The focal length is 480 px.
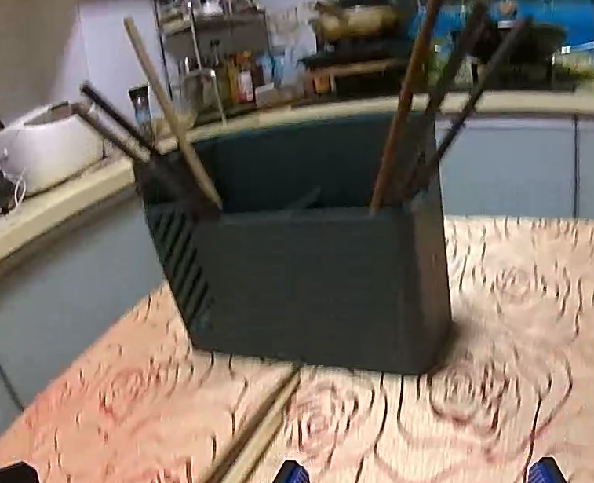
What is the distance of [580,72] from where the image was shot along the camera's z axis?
129.9 cm

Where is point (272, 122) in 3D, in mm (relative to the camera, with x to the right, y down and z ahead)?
(-76, -323, 1288)

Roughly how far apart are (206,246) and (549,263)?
30.1 centimetres

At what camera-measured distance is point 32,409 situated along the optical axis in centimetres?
38.3

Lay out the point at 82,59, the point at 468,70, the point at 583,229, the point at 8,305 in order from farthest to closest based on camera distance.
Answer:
the point at 468,70 → the point at 82,59 → the point at 8,305 → the point at 583,229

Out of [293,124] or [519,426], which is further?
[293,124]

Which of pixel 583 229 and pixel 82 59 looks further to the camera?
pixel 82 59

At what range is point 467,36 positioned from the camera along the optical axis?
6.97 inches

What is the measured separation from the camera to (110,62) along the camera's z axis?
4.329 feet

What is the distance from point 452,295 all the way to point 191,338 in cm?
22.2

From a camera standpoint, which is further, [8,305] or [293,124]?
[8,305]

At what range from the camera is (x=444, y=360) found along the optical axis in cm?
30.7

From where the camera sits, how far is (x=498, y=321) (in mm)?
335

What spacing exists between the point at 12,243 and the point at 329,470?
2.281 feet

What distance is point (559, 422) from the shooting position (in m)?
0.225

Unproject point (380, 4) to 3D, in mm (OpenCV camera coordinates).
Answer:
(192, -695, 1270)

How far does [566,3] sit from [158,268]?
1400mm

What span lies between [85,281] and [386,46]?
926 mm

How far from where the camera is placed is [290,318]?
1.070ft

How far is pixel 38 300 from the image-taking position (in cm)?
76.0

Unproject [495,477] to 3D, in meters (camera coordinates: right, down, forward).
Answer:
(0.096, 0.116, 0.203)

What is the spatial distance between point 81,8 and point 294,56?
818 millimetres

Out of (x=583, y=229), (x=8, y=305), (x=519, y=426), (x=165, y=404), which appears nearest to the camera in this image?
(x=519, y=426)
